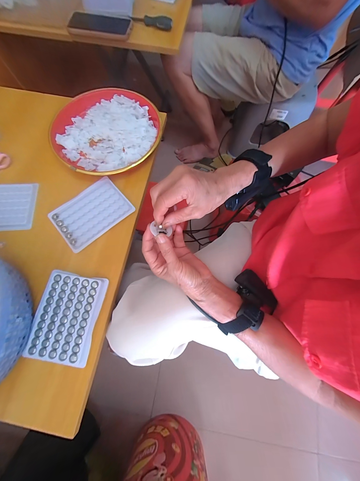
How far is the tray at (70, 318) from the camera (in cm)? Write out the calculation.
Endpoints: (78, 275), (53, 363)
True size ≈ 14.0 cm
Size in the image = √((78 - 53)² + (363 - 275)²) = 91 px
Focal length ≈ 180 px
Distance = focal length · true size / size in the image = 180 · 14.0 / 91 = 27.7 cm
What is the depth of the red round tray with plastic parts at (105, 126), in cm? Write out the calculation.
Endpoints: (49, 131), (161, 131)
True size ≈ 23.2 cm
Size in the image = 161 - 49 = 112 px
Distance = focal length · true size / size in the image = 180 · 23.2 / 112 = 37.3 cm
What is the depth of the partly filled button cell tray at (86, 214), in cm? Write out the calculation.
Endpoints: (61, 235), (120, 191)
True size ≈ 13.6 cm
Size in the image = √((120 - 61)² + (235 - 191)²) = 74 px
Distance = focal length · true size / size in the image = 180 · 13.6 / 74 = 33.1 cm
